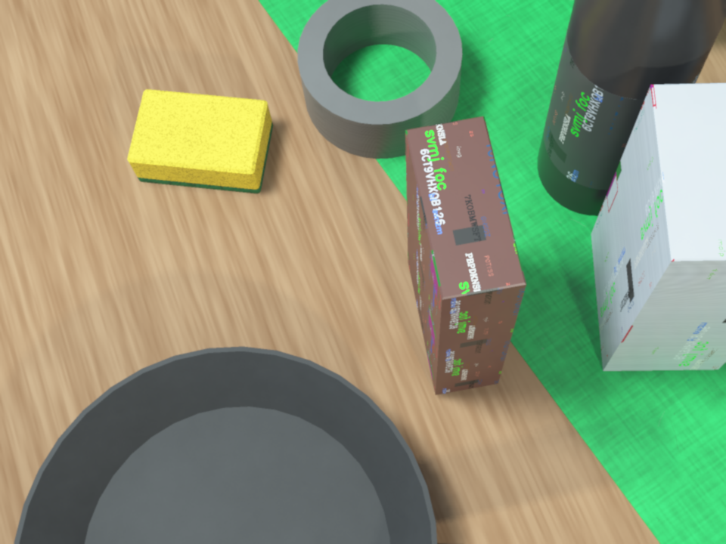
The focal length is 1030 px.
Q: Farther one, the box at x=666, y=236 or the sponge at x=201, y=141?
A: the sponge
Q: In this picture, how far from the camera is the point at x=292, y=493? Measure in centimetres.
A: around 62.5cm
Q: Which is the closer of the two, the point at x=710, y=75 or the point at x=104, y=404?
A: the point at x=104, y=404
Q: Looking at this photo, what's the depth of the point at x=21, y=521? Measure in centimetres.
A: around 58.6cm
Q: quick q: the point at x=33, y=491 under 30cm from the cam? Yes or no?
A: no
